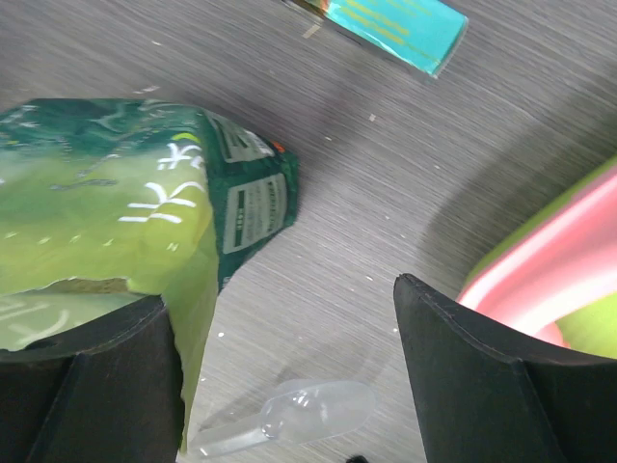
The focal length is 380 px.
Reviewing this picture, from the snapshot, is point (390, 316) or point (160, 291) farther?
point (390, 316)

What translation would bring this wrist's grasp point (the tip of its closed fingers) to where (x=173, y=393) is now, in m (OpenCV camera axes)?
(-0.036, 0.028, -0.044)

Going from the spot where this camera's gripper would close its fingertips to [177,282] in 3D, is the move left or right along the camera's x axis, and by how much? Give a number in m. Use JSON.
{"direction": "left", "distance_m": 0.040}

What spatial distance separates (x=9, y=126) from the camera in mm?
197

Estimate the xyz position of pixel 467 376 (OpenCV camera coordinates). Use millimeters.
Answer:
(34, 32, 81)

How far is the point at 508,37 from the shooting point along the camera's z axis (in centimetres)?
27.3

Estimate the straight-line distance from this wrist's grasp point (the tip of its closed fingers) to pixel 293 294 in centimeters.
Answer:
21.3

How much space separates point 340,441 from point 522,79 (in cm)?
37.7

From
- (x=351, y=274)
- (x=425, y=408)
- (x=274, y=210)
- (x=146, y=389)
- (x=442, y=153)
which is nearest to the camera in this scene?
(x=146, y=389)

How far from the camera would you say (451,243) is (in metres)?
0.32

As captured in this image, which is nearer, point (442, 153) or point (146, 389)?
point (146, 389)

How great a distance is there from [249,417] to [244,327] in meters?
0.10

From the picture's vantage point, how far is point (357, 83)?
0.30 meters

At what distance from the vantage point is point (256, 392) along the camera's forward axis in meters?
0.40

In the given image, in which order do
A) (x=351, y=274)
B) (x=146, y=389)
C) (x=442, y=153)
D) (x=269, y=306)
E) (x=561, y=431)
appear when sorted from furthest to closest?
(x=269, y=306), (x=351, y=274), (x=442, y=153), (x=146, y=389), (x=561, y=431)

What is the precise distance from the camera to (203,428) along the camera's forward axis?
423mm

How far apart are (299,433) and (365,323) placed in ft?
0.50

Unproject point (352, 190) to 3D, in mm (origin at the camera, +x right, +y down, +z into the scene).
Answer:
(36, -35, 322)

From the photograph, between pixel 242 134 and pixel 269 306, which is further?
pixel 269 306

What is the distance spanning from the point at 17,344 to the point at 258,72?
0.26m

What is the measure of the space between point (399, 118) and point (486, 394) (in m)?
0.26

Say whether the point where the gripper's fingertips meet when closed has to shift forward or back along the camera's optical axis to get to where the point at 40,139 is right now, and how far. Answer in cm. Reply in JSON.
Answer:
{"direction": "forward", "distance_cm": 4.0}

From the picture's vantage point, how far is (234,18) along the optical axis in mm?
299

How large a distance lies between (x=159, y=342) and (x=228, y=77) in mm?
269

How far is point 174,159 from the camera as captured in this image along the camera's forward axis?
167 mm

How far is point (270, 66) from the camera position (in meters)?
0.30

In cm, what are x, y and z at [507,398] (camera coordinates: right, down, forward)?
(3.4, 2.9, 6.5)
